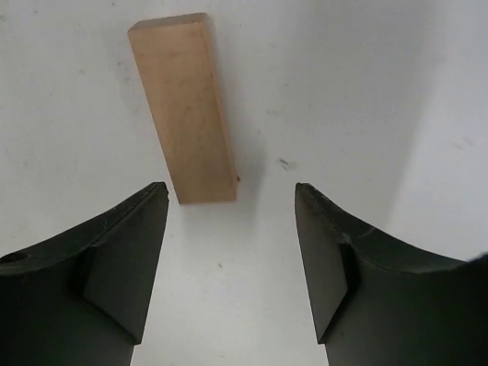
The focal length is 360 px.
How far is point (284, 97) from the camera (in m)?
0.164
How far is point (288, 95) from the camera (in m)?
0.164
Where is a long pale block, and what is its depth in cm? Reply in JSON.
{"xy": [171, 48], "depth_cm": 14.0}
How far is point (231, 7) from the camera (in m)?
0.144
